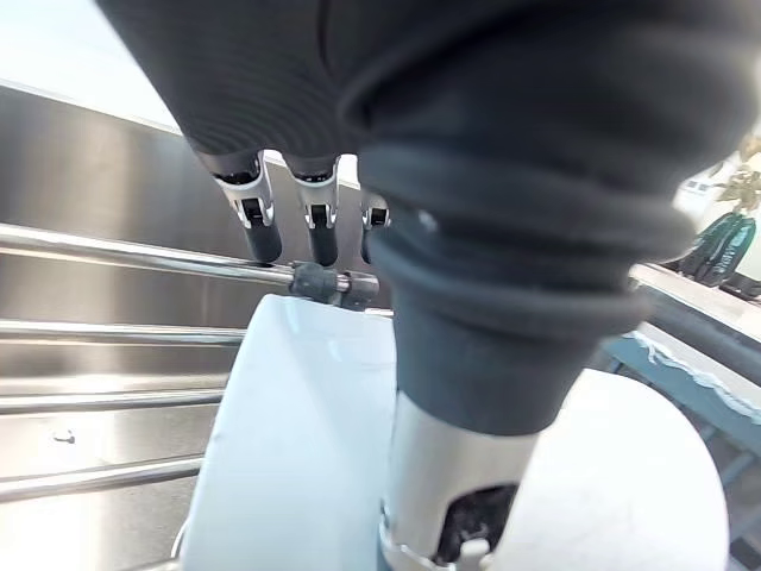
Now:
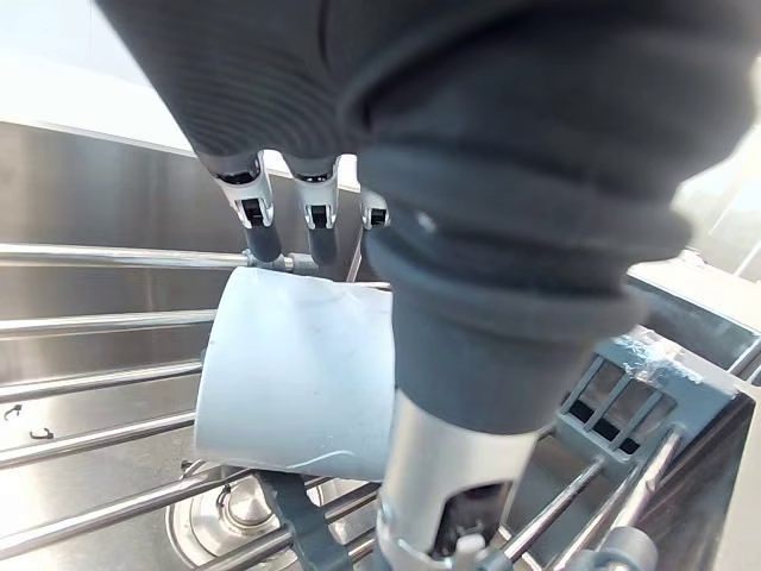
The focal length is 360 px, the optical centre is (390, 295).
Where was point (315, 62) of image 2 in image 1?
on the gripper
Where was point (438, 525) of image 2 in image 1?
moved
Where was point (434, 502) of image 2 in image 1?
moved
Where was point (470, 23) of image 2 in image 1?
on the gripper
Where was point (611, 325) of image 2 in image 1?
on the gripper
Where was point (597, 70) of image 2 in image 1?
on the gripper
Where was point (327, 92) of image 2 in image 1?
on the gripper
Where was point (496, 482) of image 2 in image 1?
on the gripper
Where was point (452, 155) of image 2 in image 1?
on the gripper
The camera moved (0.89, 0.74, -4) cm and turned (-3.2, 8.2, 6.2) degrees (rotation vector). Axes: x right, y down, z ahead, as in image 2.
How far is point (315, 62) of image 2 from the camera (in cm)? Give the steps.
Same point in image 1: it moves with the camera, so can't triangulate
Depth ≈ 5.6 cm
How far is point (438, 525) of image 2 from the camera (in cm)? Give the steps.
Same point in image 1: it moved, so can't triangulate
Depth ≈ 7.8 cm
